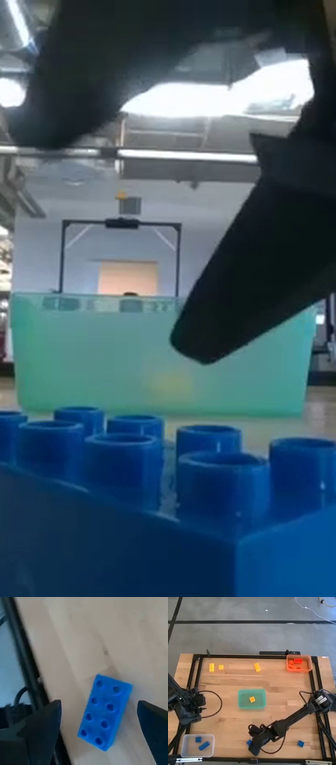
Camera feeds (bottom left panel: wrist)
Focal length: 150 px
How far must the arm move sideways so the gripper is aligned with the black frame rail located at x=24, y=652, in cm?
left: 10.1
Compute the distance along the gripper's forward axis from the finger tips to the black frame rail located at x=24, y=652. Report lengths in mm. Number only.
125
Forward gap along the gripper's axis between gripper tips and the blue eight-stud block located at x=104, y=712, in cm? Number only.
2.2
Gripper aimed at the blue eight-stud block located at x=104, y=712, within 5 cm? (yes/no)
Yes
